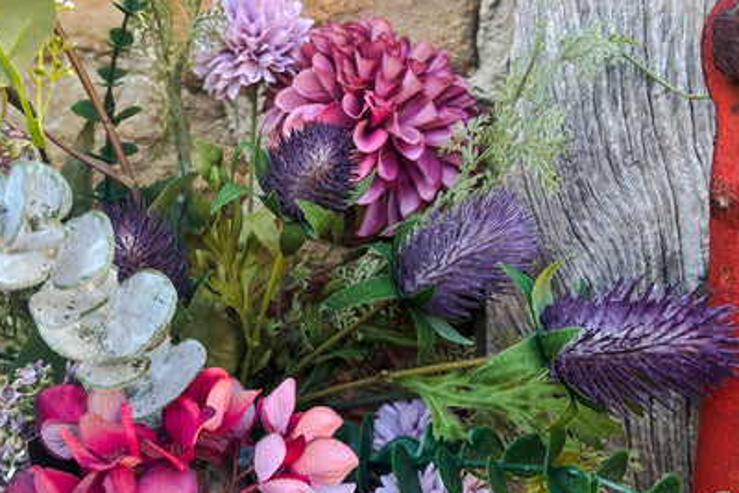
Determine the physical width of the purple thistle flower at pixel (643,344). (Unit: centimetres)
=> 5.7 cm.
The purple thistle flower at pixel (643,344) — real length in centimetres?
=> 8.8 cm.
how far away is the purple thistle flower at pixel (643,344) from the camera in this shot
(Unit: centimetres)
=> 55.2 cm.
